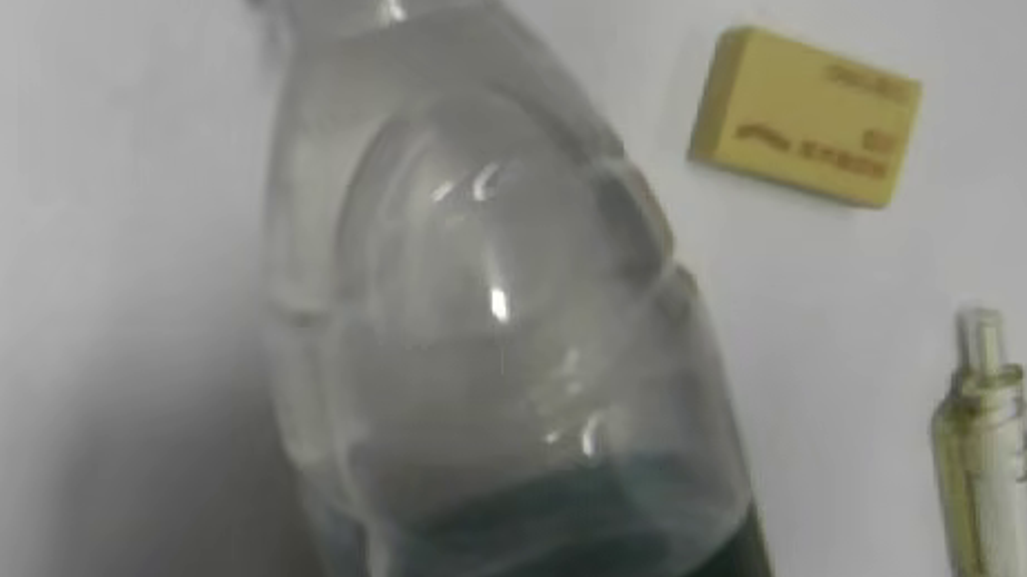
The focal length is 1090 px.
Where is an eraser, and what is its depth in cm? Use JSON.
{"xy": [805, 116], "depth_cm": 16.3}
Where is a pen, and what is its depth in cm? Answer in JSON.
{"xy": [990, 504], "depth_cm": 19.1}
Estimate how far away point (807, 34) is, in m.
0.174
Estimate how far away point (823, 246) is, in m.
0.182
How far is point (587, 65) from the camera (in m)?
0.166
